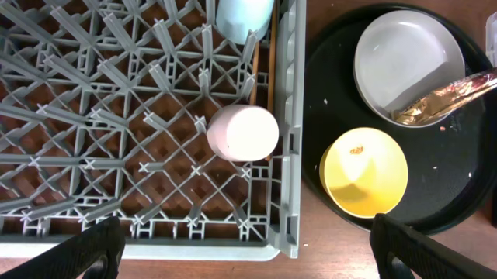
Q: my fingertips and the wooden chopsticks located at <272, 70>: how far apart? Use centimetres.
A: roughly 30 centimetres
